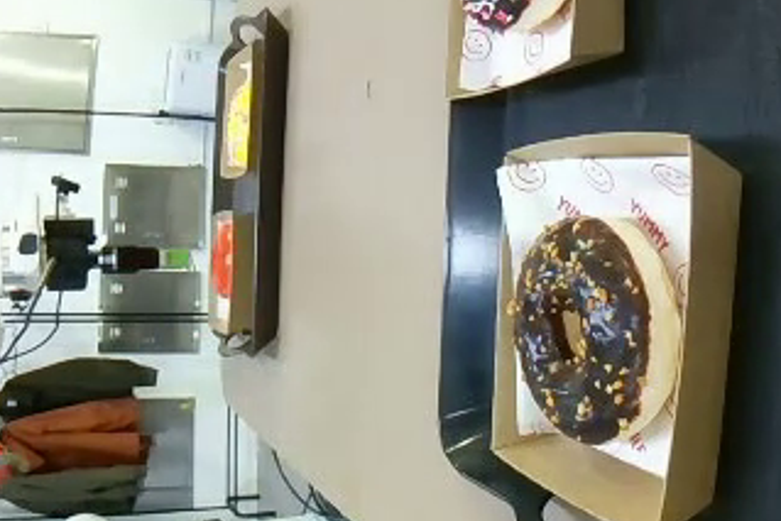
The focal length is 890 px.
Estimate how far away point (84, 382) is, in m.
4.13
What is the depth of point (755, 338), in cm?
30.3
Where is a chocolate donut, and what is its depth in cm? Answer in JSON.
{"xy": [598, 331], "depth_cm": 33.7}
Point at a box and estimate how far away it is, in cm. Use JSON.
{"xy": [637, 502], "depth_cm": 33.4}
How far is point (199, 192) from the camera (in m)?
4.30
